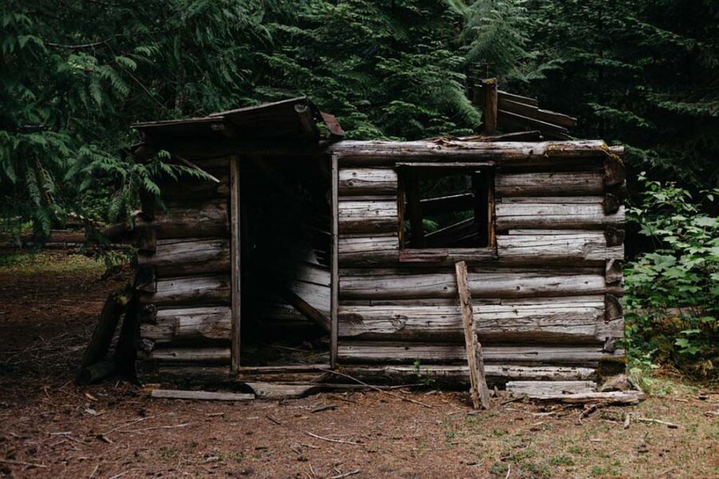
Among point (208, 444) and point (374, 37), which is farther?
point (374, 37)

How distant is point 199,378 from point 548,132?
18.9 ft

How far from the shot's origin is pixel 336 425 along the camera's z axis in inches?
249

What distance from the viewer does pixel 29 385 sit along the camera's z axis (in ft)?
24.0

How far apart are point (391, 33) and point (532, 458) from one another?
9258 mm

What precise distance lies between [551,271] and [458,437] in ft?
8.60

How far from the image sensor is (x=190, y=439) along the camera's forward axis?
5.83 m

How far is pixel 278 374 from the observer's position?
7551 mm

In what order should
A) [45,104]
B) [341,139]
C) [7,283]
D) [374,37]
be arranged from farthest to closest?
1. [7,283]
2. [374,37]
3. [341,139]
4. [45,104]

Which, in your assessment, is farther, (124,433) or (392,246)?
(392,246)

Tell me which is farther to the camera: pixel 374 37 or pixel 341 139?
pixel 374 37

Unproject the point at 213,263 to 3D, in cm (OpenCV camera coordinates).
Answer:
(-180, 30, 752)

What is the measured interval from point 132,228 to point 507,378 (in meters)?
4.91

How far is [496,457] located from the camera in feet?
17.5

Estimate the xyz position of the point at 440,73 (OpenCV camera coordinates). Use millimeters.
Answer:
(1587, -3243, 11898)

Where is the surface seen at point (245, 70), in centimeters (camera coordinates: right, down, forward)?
(-221, -327, 1184)

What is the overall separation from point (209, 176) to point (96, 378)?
2.88 meters

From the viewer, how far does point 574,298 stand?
24.6 feet

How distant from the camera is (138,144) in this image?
7.20 metres

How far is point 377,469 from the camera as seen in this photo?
5156 mm

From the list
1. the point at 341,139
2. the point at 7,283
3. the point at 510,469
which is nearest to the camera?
the point at 510,469

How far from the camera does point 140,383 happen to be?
749 centimetres

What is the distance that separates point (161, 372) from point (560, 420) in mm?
4674
